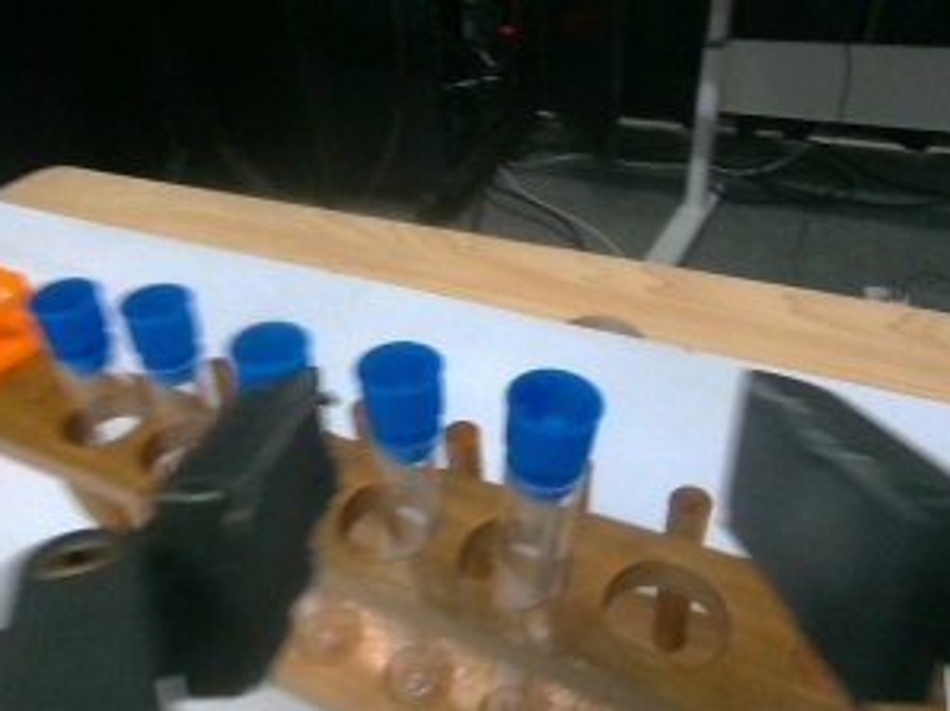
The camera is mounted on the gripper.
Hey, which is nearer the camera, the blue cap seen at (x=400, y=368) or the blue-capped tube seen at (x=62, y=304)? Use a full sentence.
In this photo, of the blue cap seen at (x=400, y=368) and the blue-capped tube seen at (x=62, y=304), the one closer to the camera is the blue cap.
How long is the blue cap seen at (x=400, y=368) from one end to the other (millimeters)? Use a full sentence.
Based on the photo, the length of the blue cap seen at (x=400, y=368) is estimated at 22 millimeters.
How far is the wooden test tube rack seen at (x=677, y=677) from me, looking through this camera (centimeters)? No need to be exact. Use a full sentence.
In this image, the depth of the wooden test tube rack seen at (x=677, y=677) is roughly 12 centimeters.
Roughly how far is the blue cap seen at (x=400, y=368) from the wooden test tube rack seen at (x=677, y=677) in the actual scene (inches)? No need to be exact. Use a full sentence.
The direct distance between the blue cap seen at (x=400, y=368) and the wooden test tube rack seen at (x=677, y=677) works out to 3 inches.
